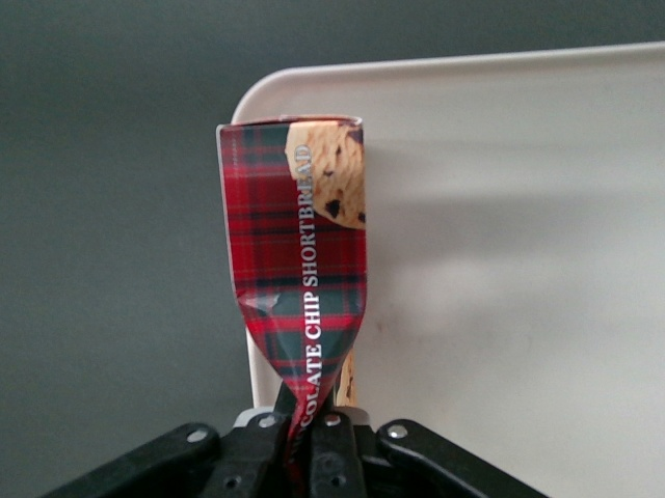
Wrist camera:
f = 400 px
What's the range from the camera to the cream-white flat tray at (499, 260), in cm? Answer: Maybe 21.1 centimetres.
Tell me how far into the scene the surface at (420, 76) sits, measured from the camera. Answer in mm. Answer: Close to 198 millimetres.
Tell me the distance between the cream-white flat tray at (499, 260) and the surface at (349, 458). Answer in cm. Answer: roughly 15.1 centimetres
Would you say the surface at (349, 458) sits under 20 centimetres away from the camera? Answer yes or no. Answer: yes
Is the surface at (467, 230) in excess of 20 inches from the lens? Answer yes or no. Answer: no
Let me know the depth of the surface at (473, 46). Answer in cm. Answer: The surface at (473, 46) sits about 19.8 centimetres away.
